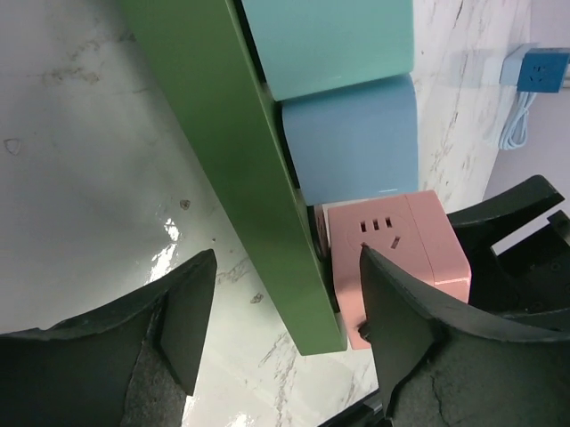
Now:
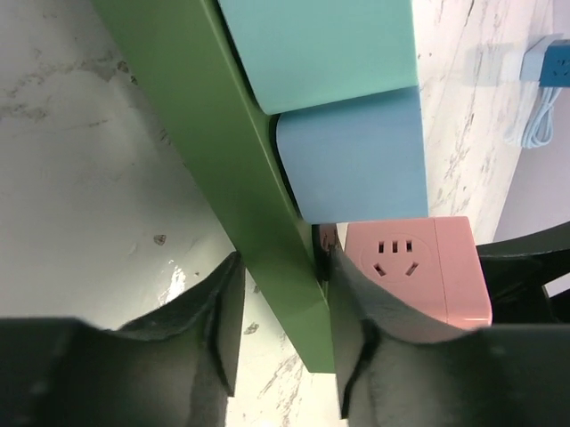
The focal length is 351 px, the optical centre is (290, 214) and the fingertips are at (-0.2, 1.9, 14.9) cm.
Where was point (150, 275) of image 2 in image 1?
[171, 238]
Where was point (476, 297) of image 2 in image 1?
[457, 261]
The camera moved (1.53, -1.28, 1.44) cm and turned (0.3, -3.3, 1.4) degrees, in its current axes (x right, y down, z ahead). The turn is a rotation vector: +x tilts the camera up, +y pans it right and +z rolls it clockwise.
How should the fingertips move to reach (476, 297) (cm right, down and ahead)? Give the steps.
In image 1: (457, 261)
Lens distortion: small
Without the rotation = (457, 261) rotated by (-0.3, 3.3, -1.4) degrees = (484, 260)
Shift in y = 260 - 297 = -37 px
Pixels from centre = 260 - 214 = 46 px
Depth = (focal length * move down - pixels from centre * move ahead) / shift = (351 * (-1.28) - 46 * 1.44) / (-37) = (-449.28 - 66.24) / (-37) = -515.52 / (-37) = 13.9 cm
Right of the camera = (x - centre x) * depth / focal length = (476 - 290) * 13.9 / 351 = 7.4 cm
Down from the camera = (y - centre y) * depth / focal length = (297 - 214) * 13.9 / 351 = 3.3 cm
From the fingertips = (right, down, depth) - fingertips = (7.4, 3.3, 13.9) - (-0.2, 1.9, 14.9) = (7.6, 1.4, -1.0) cm
Between the fingers? no
